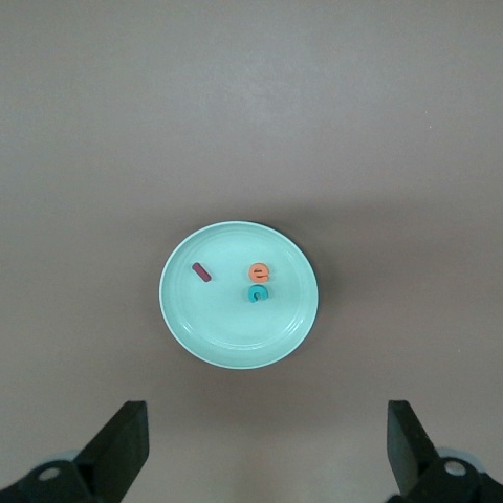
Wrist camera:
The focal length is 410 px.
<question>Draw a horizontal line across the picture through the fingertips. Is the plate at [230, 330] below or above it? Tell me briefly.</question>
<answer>In the picture, the plate at [230, 330] is above the fingertips.</answer>
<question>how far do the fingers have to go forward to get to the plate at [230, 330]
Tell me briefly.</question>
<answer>36.9 centimeters ahead.</answer>
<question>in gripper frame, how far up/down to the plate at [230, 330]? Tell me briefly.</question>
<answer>Move 6.9 centimeters down.</answer>
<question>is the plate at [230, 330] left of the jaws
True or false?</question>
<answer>true</answer>
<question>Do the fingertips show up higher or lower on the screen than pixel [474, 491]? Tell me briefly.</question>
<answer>The fingertips are higher in the image.</answer>
